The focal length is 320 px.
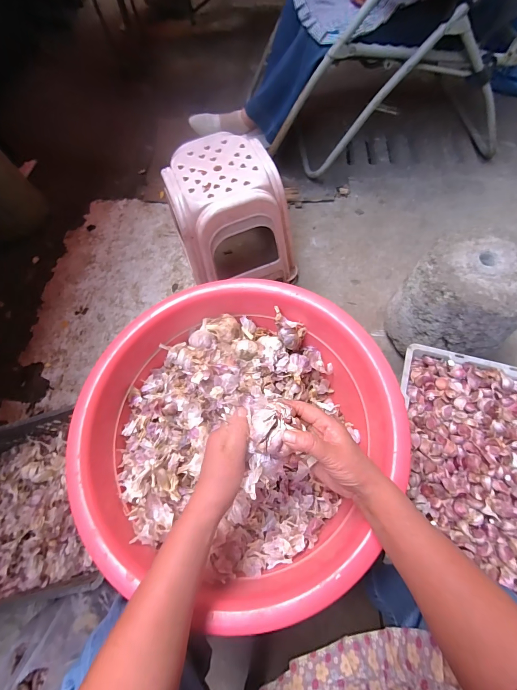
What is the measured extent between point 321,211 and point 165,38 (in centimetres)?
195.3

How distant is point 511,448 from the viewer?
0.681m

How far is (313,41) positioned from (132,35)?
1.810 meters

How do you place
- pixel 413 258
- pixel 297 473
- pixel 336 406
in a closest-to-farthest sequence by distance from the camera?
1. pixel 297 473
2. pixel 336 406
3. pixel 413 258

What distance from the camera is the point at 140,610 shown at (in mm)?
300

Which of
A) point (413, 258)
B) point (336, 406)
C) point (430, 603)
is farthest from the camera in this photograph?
point (413, 258)

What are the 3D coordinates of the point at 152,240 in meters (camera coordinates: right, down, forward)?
(-0.398, -0.391, 1.187)

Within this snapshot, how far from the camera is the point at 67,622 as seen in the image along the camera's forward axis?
2.176 ft

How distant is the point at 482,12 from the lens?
3.178ft

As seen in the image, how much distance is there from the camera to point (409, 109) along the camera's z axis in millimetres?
1511

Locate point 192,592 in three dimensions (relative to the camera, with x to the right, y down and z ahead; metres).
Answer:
(-0.067, 0.251, 0.321)

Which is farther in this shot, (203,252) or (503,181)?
(503,181)

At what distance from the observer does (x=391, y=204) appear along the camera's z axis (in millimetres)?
1219

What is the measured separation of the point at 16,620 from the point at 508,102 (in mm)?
2531

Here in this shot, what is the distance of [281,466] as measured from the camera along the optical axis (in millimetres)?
520

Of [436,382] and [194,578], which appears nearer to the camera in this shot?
[194,578]

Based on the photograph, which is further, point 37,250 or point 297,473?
point 37,250

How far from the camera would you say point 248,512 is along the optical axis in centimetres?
48.4

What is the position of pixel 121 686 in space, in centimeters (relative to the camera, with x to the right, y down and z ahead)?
(-11.7, 29.2, 27.1)

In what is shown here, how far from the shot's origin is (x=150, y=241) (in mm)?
1185

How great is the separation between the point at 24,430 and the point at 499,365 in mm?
1067

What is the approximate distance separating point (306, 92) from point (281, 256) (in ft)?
1.827

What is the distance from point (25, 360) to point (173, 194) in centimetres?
72.2
